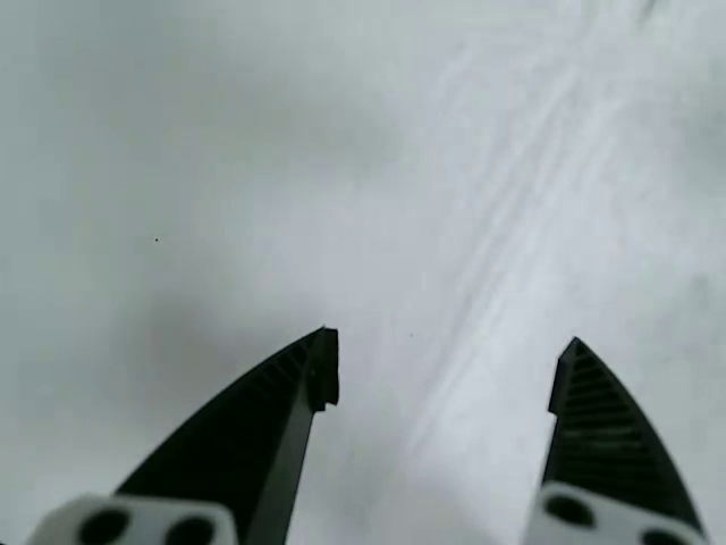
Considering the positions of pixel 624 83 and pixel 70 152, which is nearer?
pixel 624 83

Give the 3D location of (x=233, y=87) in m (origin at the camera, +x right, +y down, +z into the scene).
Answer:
(-0.049, -0.071, 0.196)

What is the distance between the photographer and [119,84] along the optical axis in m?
0.201

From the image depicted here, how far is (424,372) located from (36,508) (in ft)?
0.625

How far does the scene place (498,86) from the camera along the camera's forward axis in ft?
0.611

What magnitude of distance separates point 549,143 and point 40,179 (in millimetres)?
201

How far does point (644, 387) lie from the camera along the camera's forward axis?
7.71 inches

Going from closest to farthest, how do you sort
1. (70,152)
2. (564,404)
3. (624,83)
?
1. (564,404)
2. (624,83)
3. (70,152)

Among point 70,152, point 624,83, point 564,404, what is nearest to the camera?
point 564,404

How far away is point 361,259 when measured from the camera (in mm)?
200

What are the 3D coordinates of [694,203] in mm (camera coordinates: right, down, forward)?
(120, -25, 185)

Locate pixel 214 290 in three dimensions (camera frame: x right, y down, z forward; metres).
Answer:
(-0.060, 0.007, 0.209)

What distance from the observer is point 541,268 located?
0.635 ft

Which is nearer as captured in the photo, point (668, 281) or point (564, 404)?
point (564, 404)

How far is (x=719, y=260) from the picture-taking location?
18.7 cm

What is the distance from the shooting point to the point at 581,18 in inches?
7.10

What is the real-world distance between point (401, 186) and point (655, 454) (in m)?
0.130

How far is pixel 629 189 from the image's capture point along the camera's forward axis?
187 mm

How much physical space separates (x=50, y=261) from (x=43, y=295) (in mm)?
15

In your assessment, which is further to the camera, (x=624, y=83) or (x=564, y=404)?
(x=624, y=83)

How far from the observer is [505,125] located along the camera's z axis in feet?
0.616

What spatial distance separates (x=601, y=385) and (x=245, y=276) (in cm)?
14.1

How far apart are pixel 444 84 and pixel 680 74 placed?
82 mm
